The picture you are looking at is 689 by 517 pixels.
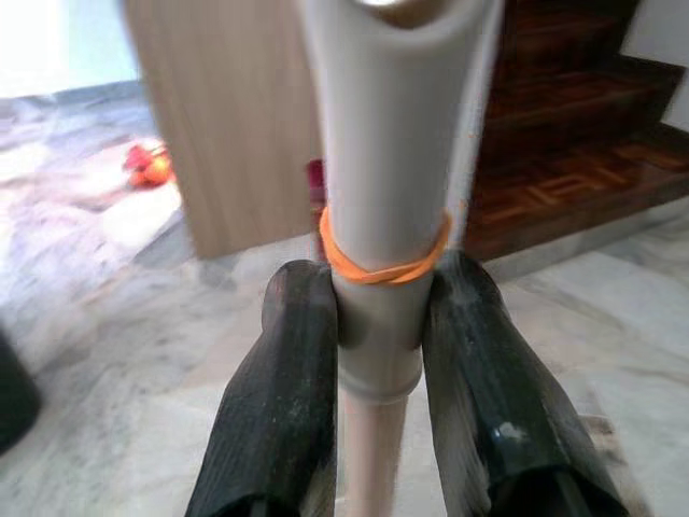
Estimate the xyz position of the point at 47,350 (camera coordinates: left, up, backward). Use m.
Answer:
(0.735, -0.231, -1.073)

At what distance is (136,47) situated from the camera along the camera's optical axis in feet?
3.114

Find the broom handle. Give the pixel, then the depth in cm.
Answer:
(381, 217), 6.8 cm

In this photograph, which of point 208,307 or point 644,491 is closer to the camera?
point 644,491

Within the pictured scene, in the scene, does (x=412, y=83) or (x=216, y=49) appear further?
(x=216, y=49)

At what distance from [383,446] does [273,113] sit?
1122 mm

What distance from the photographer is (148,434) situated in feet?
2.931

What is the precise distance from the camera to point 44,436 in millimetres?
903

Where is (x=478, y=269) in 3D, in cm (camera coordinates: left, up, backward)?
(-2.9, -0.3, -9.8)

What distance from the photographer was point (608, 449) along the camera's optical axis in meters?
0.840

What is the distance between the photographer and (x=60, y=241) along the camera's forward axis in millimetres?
1460

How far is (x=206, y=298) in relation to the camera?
120.1 cm

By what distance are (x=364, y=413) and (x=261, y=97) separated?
111.0 centimetres

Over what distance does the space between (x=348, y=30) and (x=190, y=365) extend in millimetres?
1046

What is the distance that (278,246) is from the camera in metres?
1.380

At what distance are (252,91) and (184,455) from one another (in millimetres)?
834

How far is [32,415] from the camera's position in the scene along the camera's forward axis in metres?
0.917

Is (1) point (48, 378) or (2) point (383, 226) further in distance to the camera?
(1) point (48, 378)
